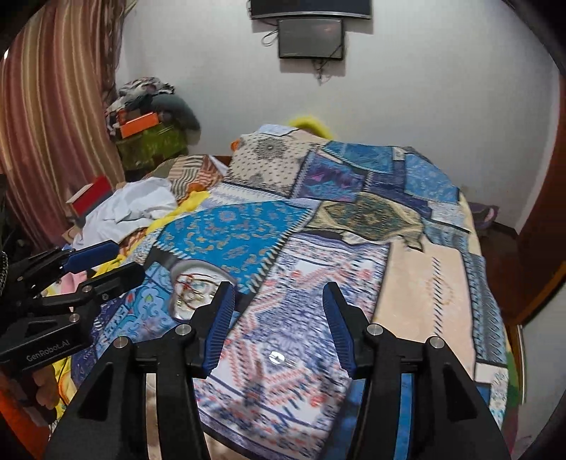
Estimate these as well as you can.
Say which is more distant from the camera: the spot at pixel (160, 149) or the spot at pixel (294, 63).
(A) the spot at pixel (294, 63) (B) the spot at pixel (160, 149)
-> B
What's the camera's distance to the spot at pixel (300, 97)?
(A) 268.2 centimeters (B) 122.2 centimeters
-> B
how far away is the spot at pixel (414, 230) from the spot at pixel (350, 115)
(A) 115.0 centimeters (B) 532.1 centimeters (C) 247.4 centimeters (D) 1144.5 centimeters
-> A
Need depth of the spot at pixel (311, 108) from the camera.
(A) 77.5 centimeters (B) 327.8 centimeters (C) 202.7 centimeters (D) 125.3 centimeters
-> D
I need the actual distance from the spot at pixel (300, 97) to the spot at pixel (147, 242), not the on-screen one.
(A) 130.5 centimeters (B) 45.7 centimeters (C) 27.0 centimeters (D) 77.2 centimeters
-> A
Quick one: the spot at pixel (147, 242) or the spot at pixel (350, 115), which is farther out from the camera?
(A) the spot at pixel (147, 242) (B) the spot at pixel (350, 115)
-> B
Estimate how far from the lens the spot at pixel (414, 230) is.
(A) 64.6 centimeters (B) 11.2 centimeters (C) 36.1 centimeters (D) 20.1 centimeters
-> C
